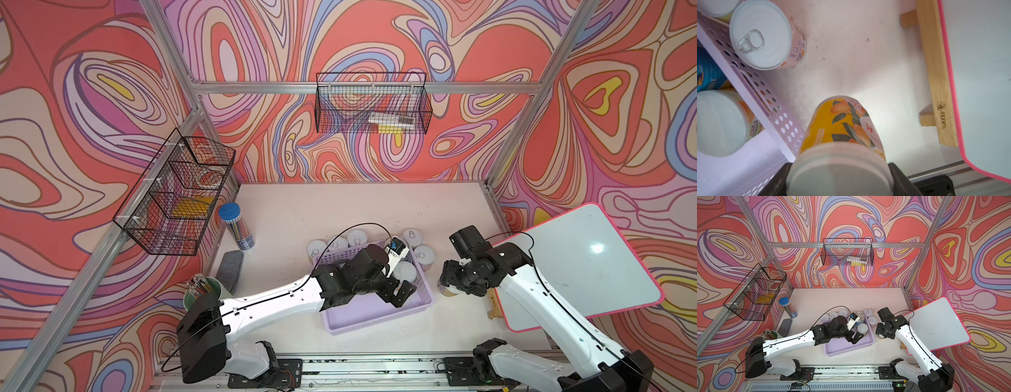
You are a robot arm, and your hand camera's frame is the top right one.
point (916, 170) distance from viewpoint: 26.3 cm
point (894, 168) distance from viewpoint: 7.8 cm
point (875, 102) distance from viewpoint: 23.1 cm
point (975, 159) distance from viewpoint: 18.1 cm
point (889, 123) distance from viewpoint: 24.0 cm
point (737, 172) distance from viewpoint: 23.7 cm
